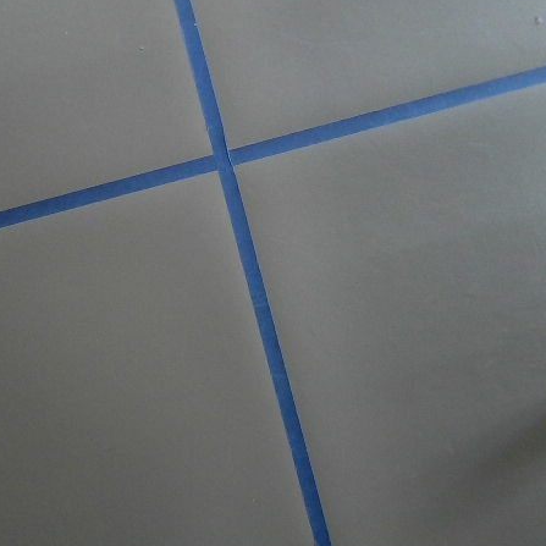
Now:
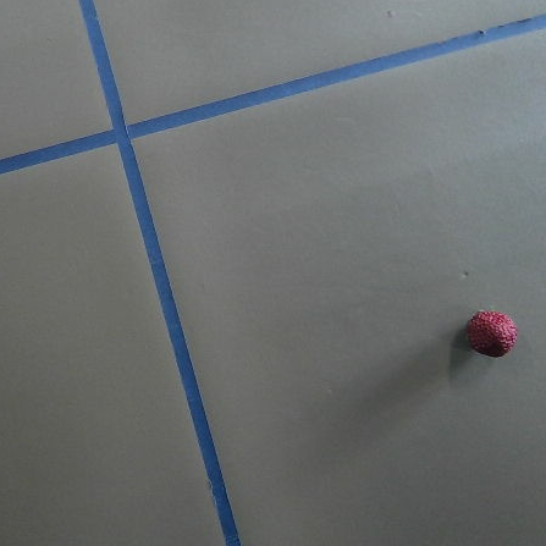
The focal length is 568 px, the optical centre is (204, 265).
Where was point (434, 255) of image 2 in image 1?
out of view
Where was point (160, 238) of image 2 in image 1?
[265, 279]
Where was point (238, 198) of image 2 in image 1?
[355, 234]
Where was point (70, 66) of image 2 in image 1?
[164, 81]
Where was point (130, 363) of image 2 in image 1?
[230, 416]
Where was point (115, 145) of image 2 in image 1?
[215, 173]
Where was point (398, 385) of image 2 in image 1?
[528, 445]
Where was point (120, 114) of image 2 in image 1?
[221, 137]
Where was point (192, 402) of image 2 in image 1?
[298, 459]
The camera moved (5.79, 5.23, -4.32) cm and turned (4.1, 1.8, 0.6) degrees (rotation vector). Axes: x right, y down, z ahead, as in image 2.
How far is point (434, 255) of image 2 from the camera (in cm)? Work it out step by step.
In image 1: out of view, so can't triangulate
Depth by eye ≈ 39.6 cm
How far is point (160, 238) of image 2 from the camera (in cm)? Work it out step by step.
In image 1: (265, 279)
Lens distortion: small
Corrected for the turn = (265, 279) rotated by (-4.1, -1.8, -0.6) degrees = (248, 319)
Disparity in x = 248 − 160 = 88 px
Pixels from centre = 248 − 204 = 44 px
Depth = (focal length × move right − pixels from centre × move ahead) ÷ disparity = (568 × 5.79 − 44 × (-4.32)) ÷ 88 = (3288.72 − (-190.08)) ÷ 88 = 3478.8 ÷ 88 = 39.5 cm
